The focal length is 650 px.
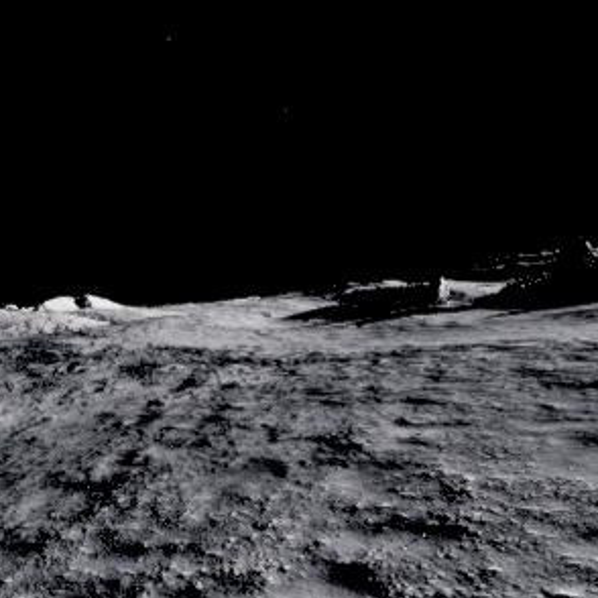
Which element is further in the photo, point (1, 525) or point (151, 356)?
point (151, 356)

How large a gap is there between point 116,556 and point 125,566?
0.32 m

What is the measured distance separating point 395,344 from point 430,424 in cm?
1750

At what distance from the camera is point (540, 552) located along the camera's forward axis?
4.61m

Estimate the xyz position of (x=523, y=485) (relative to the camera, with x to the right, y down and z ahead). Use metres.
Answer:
(2.20, 1.85, 6.17)

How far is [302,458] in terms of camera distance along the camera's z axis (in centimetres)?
839

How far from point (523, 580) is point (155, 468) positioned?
6.08m

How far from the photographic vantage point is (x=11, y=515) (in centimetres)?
774

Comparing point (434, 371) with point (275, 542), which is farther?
point (434, 371)

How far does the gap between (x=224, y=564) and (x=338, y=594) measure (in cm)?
121

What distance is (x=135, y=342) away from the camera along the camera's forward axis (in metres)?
35.5

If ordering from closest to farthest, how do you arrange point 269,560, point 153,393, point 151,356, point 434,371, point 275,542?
point 269,560 < point 275,542 < point 434,371 < point 153,393 < point 151,356

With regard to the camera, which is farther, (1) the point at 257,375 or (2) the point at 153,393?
(1) the point at 257,375

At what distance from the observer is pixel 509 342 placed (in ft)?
69.5

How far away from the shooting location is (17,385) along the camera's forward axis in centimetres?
2401

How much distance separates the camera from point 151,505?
7.26 metres

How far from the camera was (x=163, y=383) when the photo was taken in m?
20.7

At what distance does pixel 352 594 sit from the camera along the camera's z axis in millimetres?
4333

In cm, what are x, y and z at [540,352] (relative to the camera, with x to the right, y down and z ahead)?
(613, 149, 1633)

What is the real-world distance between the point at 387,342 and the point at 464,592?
24.7 m

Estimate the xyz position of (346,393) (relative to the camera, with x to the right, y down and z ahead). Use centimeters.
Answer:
(102, 208, 1351)

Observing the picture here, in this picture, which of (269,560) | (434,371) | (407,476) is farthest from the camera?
(434,371)

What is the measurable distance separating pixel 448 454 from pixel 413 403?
12.0 ft
